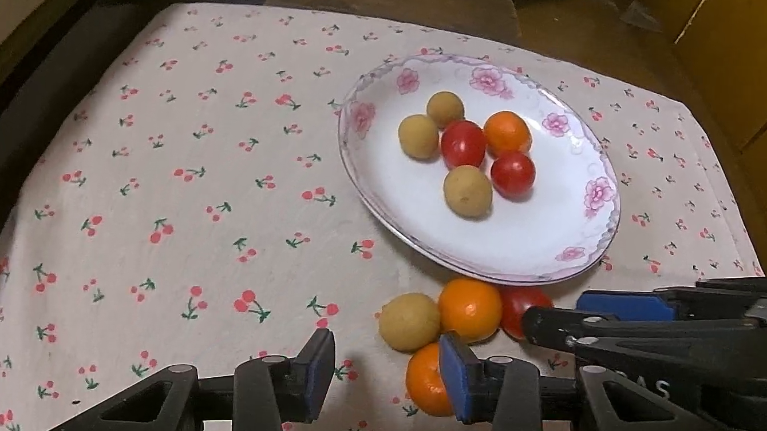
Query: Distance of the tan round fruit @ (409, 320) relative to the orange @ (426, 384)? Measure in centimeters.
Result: 3.2 cm
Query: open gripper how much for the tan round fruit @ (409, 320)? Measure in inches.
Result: 1.2 in
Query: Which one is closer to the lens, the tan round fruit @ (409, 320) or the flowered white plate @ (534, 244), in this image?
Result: the tan round fruit
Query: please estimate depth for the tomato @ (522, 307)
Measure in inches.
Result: 8.5 in
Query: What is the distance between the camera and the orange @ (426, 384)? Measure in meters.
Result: 0.191 m
